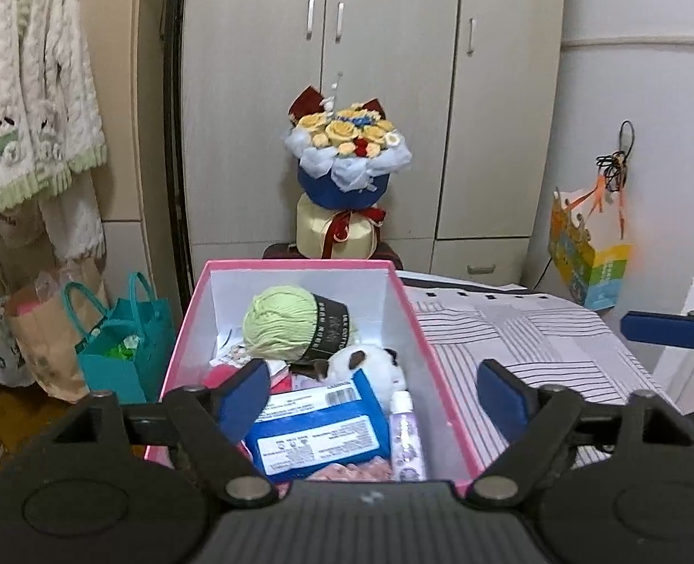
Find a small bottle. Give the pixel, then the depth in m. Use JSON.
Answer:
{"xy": [407, 442], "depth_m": 0.313}

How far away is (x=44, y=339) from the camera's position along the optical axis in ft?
2.934

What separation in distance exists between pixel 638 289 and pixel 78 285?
143.2 cm

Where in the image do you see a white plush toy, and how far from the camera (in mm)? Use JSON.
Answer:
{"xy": [371, 363], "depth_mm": 380}

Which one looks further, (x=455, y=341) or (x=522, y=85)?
(x=522, y=85)

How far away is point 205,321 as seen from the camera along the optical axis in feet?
1.398

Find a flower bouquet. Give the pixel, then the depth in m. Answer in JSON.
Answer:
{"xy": [345, 156], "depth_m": 0.814}

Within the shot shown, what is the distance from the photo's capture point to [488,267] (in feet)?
4.421

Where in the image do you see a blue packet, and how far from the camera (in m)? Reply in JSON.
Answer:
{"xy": [317, 430], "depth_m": 0.324}

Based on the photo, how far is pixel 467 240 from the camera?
1.280 m

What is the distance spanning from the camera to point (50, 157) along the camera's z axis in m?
0.822

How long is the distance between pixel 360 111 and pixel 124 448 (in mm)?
910

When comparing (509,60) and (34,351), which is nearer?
(34,351)

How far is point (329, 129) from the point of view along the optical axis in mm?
823

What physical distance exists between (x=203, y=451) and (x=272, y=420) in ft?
0.870

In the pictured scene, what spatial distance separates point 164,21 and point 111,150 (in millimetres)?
443

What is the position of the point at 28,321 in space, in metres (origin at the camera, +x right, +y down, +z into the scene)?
(-0.826, 0.109, 0.860)

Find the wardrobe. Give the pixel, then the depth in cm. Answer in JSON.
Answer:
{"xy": [382, 60], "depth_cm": 98.3}

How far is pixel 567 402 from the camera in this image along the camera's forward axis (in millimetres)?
89

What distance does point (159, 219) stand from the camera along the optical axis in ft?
4.155

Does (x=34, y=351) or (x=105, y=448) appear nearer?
(x=105, y=448)

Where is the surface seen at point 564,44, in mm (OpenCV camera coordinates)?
(685, -753, 1058)

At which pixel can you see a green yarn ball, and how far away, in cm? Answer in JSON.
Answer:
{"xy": [280, 323], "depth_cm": 40.2}
